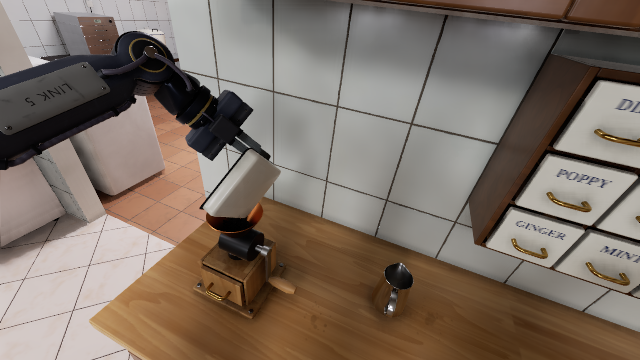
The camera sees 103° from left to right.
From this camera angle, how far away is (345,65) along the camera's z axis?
633mm

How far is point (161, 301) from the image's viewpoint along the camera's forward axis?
2.030 feet

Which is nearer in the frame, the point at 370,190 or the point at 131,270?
the point at 370,190

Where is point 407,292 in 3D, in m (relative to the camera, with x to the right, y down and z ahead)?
(0.208, 0.268, 0.605)

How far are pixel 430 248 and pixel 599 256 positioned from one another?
1.299ft

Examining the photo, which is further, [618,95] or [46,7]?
[46,7]

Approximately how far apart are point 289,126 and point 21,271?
197.8cm

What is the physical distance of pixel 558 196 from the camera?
16.83 inches

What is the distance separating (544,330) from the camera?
2.157 feet

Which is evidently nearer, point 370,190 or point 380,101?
point 380,101

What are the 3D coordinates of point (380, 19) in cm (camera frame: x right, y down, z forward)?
(13.3, -35.2, 55.7)

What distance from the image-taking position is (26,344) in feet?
4.031

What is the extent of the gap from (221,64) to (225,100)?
0.453 m

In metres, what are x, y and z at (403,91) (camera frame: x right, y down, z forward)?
(0.201, -0.213, 0.612)

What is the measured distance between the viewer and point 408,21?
54.0cm

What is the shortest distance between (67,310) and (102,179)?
99.7cm

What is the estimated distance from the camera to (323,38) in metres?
0.621

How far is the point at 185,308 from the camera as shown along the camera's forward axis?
61.1 cm

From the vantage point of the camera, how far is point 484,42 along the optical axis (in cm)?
51.0

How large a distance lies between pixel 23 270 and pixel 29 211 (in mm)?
391

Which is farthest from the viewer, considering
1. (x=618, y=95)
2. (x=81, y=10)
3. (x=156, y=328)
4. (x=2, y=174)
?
(x=81, y=10)

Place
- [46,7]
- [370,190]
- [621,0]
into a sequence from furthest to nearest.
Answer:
[46,7]
[370,190]
[621,0]

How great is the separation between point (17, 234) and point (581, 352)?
9.201 feet
